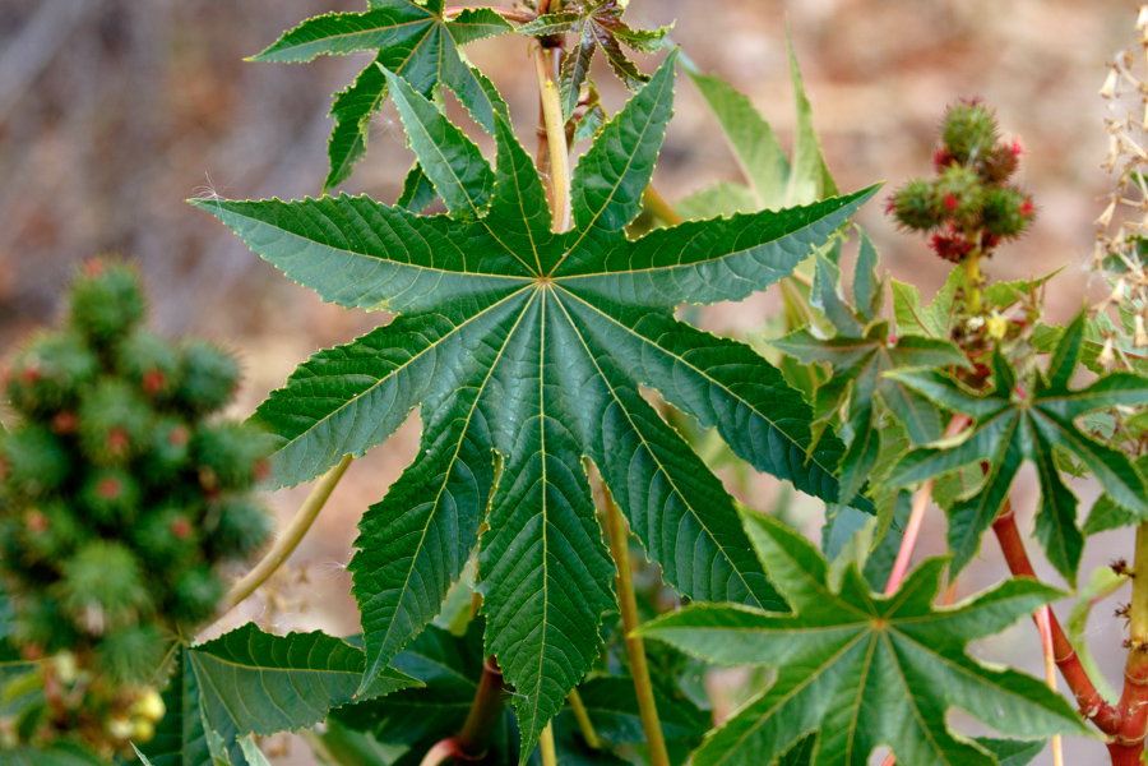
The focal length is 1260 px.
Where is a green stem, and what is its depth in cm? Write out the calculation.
Location: (555, 139)
Endpoints: (544, 47), (565, 230)
Span in the image = √((565 - 544)² + (230 - 47)²) = 184 px
Physical span ≈ 9.1 cm
Distance from the camera = focal length × physical span / span in the image = 1260 × 9.1 / 184 = 62.3 cm
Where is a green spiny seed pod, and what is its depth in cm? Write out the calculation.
Location: (103, 587)
Endpoints: (87, 544), (119, 626)
Span in the image = √((119 - 87)² + (626 - 544)²) = 88 px
Physical span ≈ 2.9 cm
Distance from the camera = focal length × physical span / span in the image = 1260 × 2.9 / 88 = 41.5 cm
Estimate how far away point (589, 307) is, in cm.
60.8
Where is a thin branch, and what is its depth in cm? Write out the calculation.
Location: (1059, 638)
Endpoints: (998, 516), (1107, 733)
Span in the image = √((1107 - 998)² + (733 - 516)²) = 243 px
Physical span ≈ 10.9 cm
Distance from the camera = focal length × physical span / span in the image = 1260 × 10.9 / 243 = 56.5 cm
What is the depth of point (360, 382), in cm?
58.4
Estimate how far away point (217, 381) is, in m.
0.44
